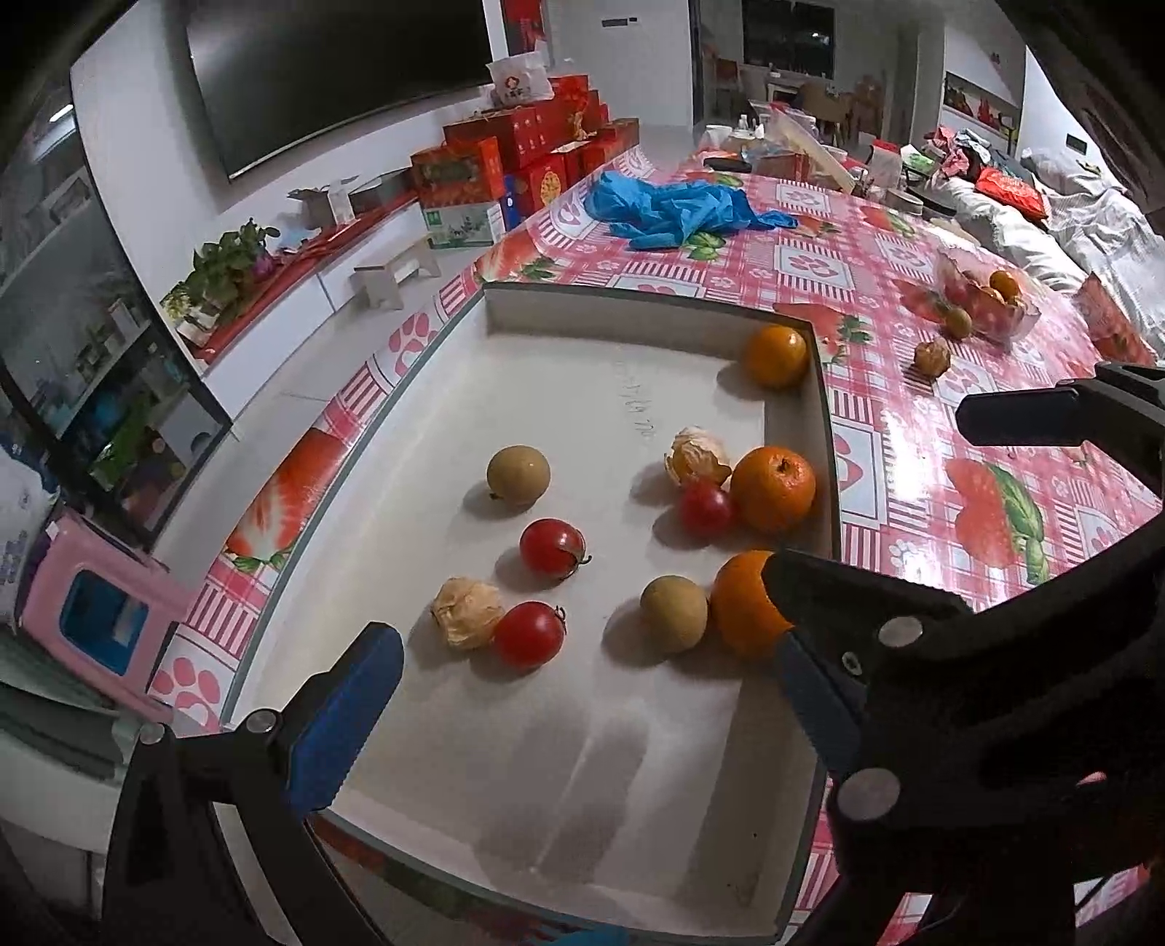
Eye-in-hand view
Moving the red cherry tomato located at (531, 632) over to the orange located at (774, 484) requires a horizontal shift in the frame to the right.
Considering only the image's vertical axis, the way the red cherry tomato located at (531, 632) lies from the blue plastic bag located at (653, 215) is down.
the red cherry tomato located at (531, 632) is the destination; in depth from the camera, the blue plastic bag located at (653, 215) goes closer
